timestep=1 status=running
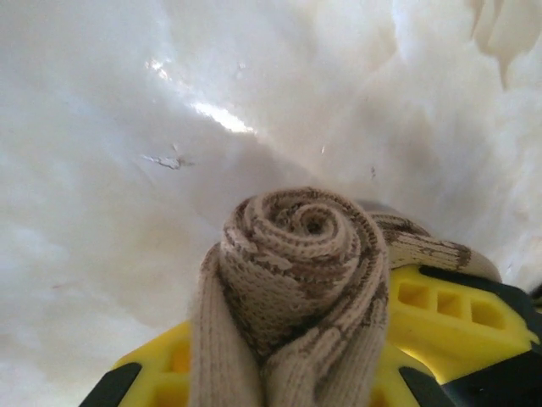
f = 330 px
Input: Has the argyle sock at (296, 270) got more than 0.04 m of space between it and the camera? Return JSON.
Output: {"answer": true}
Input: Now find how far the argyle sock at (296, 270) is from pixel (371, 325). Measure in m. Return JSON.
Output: {"answer_m": 0.020}
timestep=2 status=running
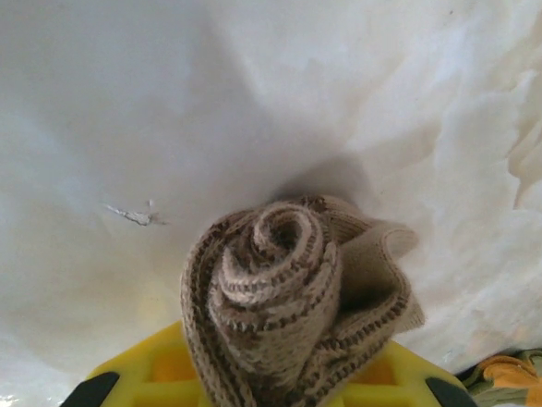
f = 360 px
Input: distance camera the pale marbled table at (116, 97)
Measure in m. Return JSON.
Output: {"answer_m": 0.059}
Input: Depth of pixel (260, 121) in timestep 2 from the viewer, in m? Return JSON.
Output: {"answer_m": 0.073}
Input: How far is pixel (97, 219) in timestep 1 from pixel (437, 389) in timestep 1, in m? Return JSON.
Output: {"answer_m": 0.084}
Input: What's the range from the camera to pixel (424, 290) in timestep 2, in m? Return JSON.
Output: {"answer_m": 0.154}
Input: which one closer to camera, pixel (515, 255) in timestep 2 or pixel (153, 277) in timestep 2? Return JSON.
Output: {"answer": "pixel (153, 277) in timestep 2"}
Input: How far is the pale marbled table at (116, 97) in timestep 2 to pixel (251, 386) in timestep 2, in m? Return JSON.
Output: {"answer_m": 0.053}
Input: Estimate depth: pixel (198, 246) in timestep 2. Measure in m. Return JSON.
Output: {"answer_m": 0.077}
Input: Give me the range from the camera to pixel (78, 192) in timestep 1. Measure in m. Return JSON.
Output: {"answer_m": 0.081}
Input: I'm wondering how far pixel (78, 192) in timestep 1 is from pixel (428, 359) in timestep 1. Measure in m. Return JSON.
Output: {"answer_m": 0.126}
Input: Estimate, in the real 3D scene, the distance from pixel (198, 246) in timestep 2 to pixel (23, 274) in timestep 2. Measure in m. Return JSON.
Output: {"answer_m": 0.037}
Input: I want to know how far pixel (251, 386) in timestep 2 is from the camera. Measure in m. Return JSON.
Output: {"answer_m": 0.061}
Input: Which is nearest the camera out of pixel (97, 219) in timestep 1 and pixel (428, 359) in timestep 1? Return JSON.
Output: {"answer": "pixel (97, 219) in timestep 1"}
